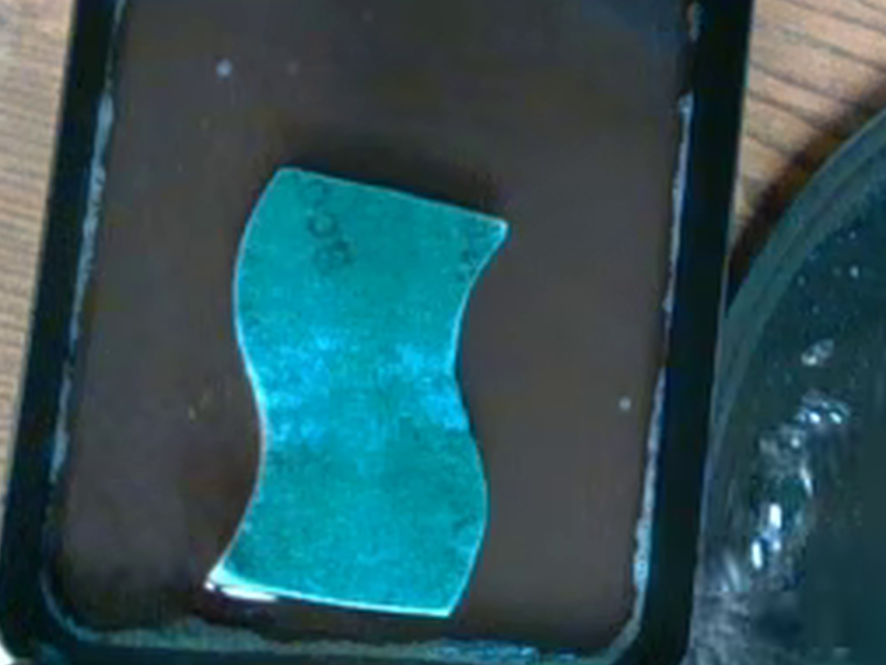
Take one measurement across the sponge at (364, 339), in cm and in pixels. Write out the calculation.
True size: about 11.9 cm
Edges: (344, 605), (377, 186)
Size in the image = sqrt((377 - 344)^2 + (605 - 186)^2) = 420 px
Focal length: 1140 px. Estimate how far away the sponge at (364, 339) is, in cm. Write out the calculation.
Depth = focal length * true size / size in the image = 1140 * 11.9 / 420 = 32.3 cm
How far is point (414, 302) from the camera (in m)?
0.324
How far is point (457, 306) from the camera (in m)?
0.325
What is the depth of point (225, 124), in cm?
33.2
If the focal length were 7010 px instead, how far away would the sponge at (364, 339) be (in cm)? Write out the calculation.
Depth = focal length * true size / size in the image = 7010 * 11.9 / 420 = 198.6 cm
